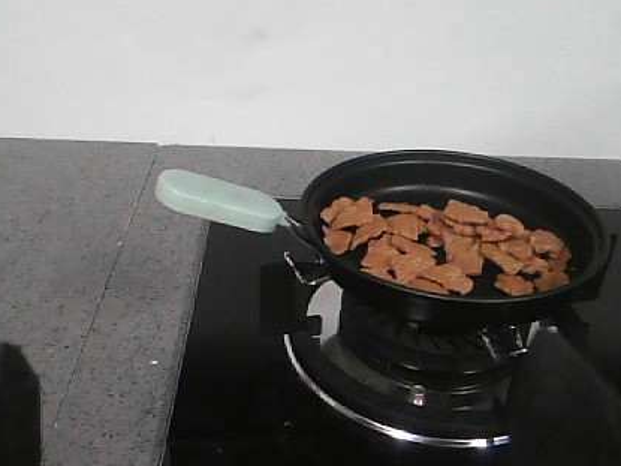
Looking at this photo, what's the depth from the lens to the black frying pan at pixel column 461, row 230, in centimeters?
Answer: 41.0
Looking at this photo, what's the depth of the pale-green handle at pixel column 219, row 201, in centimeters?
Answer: 35.9
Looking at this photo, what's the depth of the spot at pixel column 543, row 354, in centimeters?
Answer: 10.2
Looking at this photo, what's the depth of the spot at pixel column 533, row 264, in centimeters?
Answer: 40.0
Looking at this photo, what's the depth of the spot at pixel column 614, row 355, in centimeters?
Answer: 44.5
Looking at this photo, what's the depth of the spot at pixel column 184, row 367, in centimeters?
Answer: 41.7
